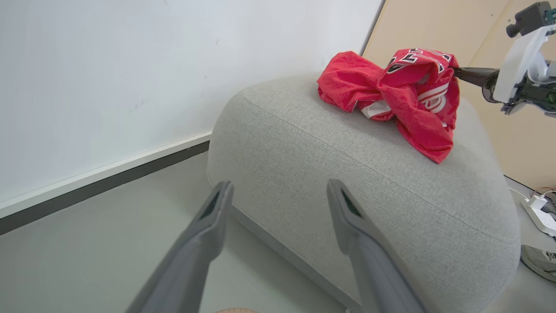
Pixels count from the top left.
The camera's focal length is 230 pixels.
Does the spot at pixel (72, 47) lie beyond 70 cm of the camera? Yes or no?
No
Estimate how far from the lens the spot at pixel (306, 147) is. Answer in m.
0.373 m
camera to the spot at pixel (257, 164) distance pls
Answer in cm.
41.3 cm
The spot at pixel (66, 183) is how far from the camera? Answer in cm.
46.2 cm
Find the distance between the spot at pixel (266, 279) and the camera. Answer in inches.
18.9 in
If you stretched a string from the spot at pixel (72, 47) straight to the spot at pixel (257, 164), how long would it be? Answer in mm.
369 mm
